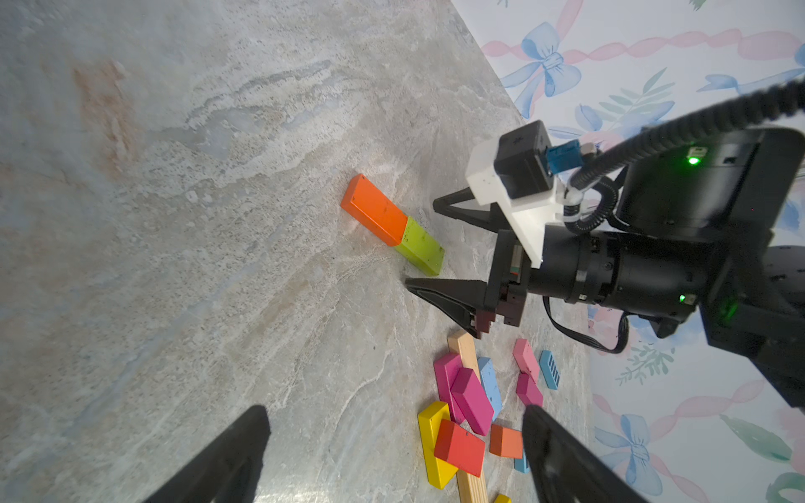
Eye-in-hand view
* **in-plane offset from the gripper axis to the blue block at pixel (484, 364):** right: 10 cm, down: 17 cm
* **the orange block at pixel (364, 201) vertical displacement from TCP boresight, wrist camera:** up: 2 cm
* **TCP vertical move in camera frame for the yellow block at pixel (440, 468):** down
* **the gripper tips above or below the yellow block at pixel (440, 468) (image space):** above
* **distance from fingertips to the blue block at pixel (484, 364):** 27 cm
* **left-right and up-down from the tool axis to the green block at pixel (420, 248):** right: 2 cm, down: 3 cm
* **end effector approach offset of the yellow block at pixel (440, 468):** 8 cm
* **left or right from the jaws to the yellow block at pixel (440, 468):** right
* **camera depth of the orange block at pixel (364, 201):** 23 cm
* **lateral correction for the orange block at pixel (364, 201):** left
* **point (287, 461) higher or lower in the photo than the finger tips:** lower
